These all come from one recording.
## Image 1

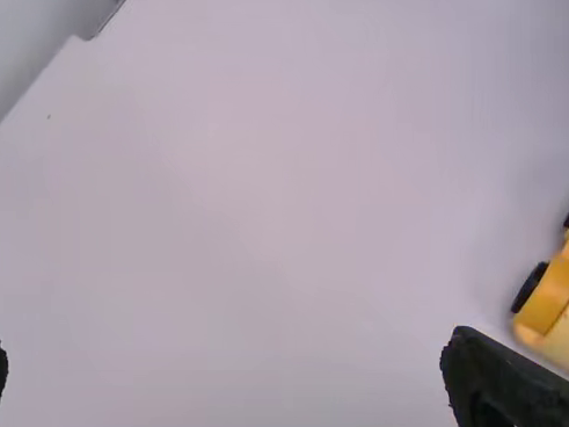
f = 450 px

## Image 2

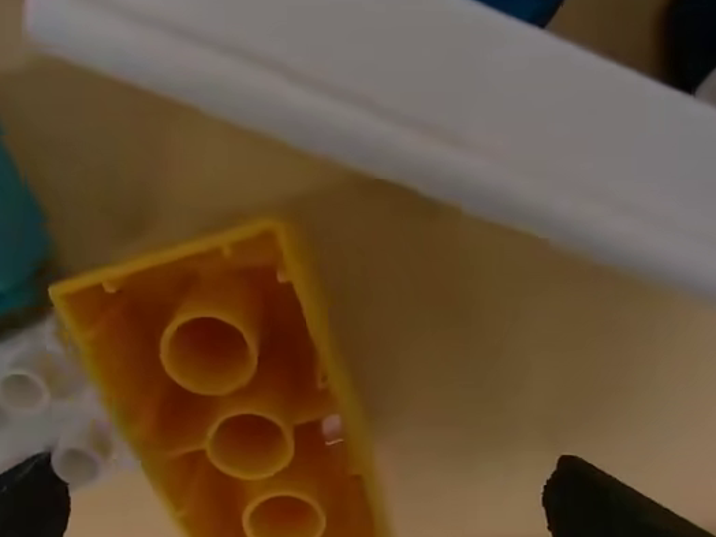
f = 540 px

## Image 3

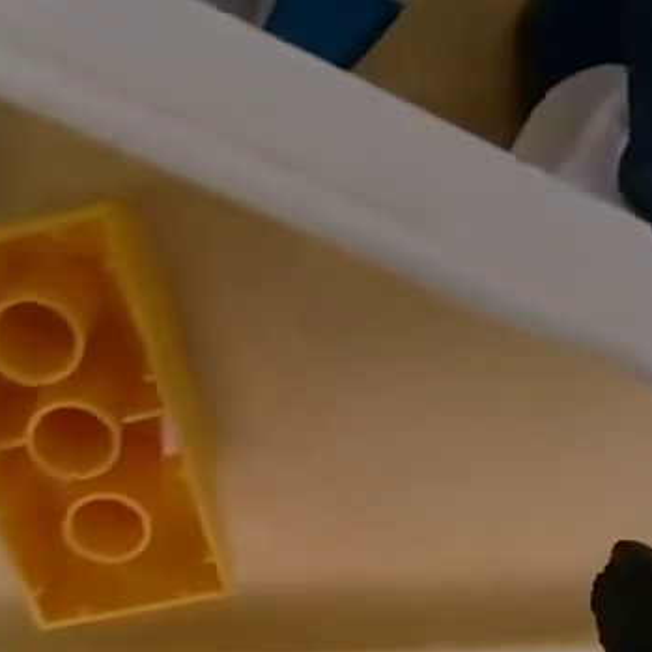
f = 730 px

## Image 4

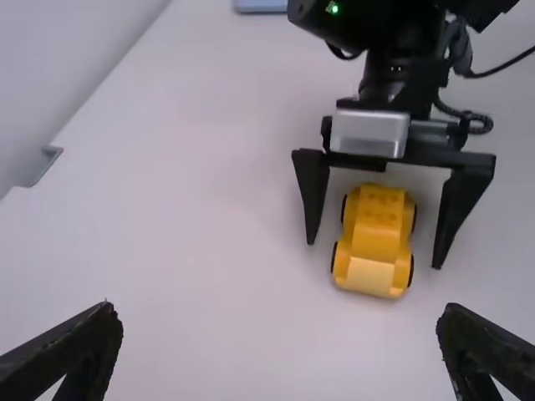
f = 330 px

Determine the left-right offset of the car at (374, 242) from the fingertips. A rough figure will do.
Maybe 7 cm to the right.
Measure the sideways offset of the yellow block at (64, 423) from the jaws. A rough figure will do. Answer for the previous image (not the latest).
I'd say 3 cm to the left.
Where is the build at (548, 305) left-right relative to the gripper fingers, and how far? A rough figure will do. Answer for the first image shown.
Best guess: 14 cm to the right.
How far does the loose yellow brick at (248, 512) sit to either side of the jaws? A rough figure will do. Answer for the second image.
It comes to 1 cm to the left.
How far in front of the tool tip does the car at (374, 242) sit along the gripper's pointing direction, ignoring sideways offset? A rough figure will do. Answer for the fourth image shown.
Something like 13 cm.
